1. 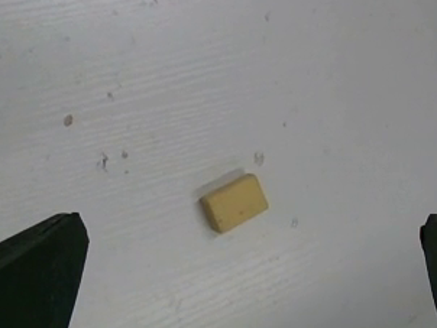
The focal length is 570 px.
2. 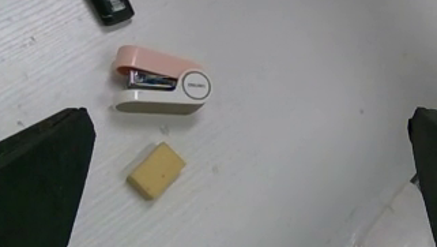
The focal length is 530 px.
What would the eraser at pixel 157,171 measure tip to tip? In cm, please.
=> 3 cm.
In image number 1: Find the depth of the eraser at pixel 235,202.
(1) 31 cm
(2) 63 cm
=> (1) 31 cm
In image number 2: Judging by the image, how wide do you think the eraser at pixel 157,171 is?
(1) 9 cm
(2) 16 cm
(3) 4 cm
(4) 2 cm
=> (4) 2 cm
